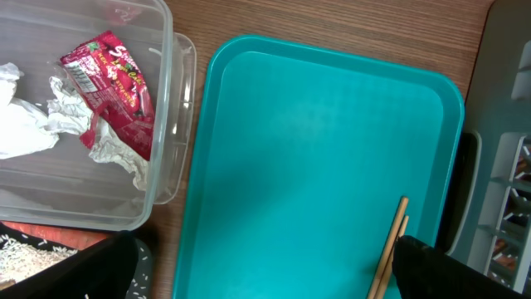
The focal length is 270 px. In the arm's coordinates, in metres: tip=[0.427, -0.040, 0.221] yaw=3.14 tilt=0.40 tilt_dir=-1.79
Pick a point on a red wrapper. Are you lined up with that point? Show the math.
Red wrapper: pixel (100, 66)
Spot straight below the gripper: (247, 166)
Error right in the picture: about -0.150 m
Error up in the picture: about 0.106 m
Picture right, in the arm's axes = (cos(yaw), sin(yaw)) = (cos(3.14), sin(3.14)) = (-1.000, 0.002)
Picture up, in the arm's axes = (-sin(yaw), cos(yaw)) = (-0.002, -1.000)
Move = error right * picture right + error up * picture up = -0.150 * (-1.000, 0.002) + 0.106 * (-0.002, -1.000) = (0.150, -0.106) m
Target = tip + move = (0.427, -0.040) + (0.150, -0.106) = (0.577, -0.146) m
Length of the move = sqrt(0.150^2 + (-0.106)^2) = 0.184 m
Lined up (within 0.02 m)? 0.184 >= 0.02, so no
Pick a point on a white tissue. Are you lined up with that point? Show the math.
White tissue: pixel (26, 138)
Spot straight below the gripper: (247, 166)
Error right in the picture: about -0.230 m
Error up in the picture: about 0.032 m
Picture right, in the arm's axes = (cos(yaw), sin(yaw)) = (cos(3.14), sin(3.14)) = (-1.000, 0.002)
Picture up, in the arm's axes = (-sin(yaw), cos(yaw)) = (-0.002, -1.000)
Move = error right * picture right + error up * picture up = -0.230 * (-1.000, 0.002) + 0.032 * (-0.002, -1.000) = (0.230, -0.032) m
Target = tip + move = (0.427, -0.040) + (0.230, -0.032) = (0.657, -0.072) m
Length of the move = sqrt(0.230^2 + (-0.032)^2) = 0.232 m
Lined up (within 0.02 m)? 0.232 >= 0.02, so no
